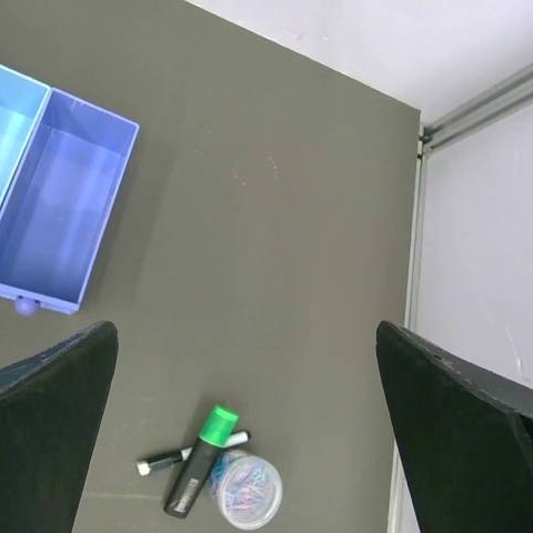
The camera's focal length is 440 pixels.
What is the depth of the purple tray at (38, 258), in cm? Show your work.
Actual size ≈ 18.1 cm
Edge pixels: (18, 311), (102, 109)
Size in pixels = √((102 - 18)² + (311 - 109)²) = 219 px
Depth = focal length · actual size / size in pixels = 440 · 18.1 / 219 = 36.4 cm
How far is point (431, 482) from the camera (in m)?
0.104
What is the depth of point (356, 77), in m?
0.569
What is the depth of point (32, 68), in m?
0.415
